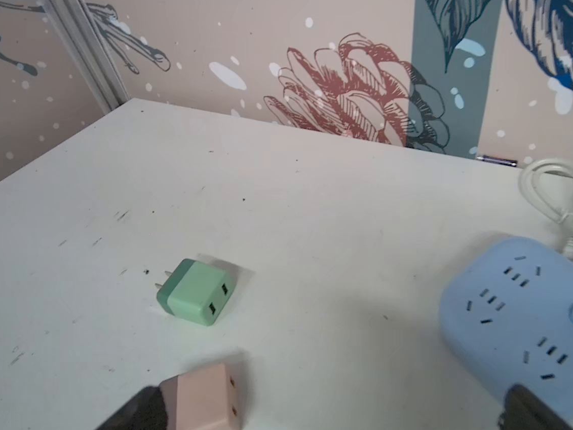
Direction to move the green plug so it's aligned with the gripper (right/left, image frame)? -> right
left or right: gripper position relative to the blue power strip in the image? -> left
